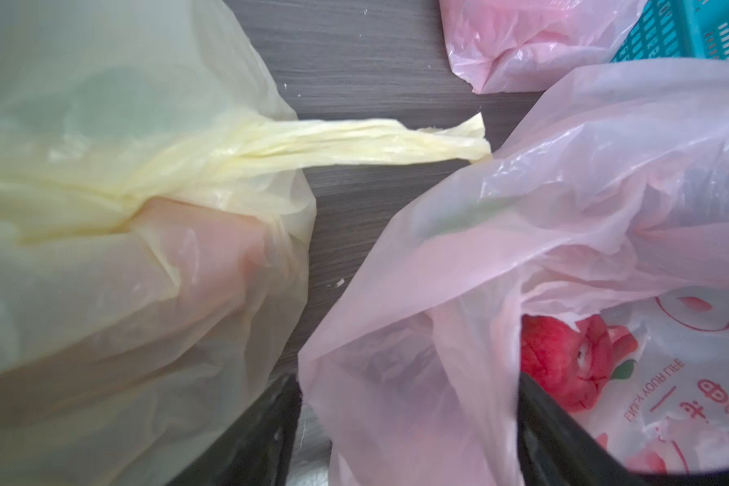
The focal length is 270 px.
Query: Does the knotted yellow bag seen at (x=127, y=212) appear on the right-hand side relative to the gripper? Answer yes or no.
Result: No.
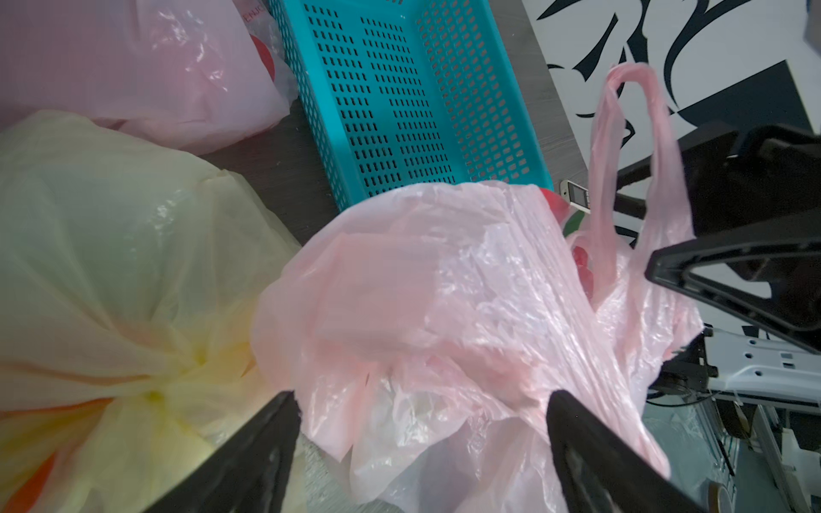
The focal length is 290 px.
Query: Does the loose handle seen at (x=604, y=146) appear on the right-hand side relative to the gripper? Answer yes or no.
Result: Yes.
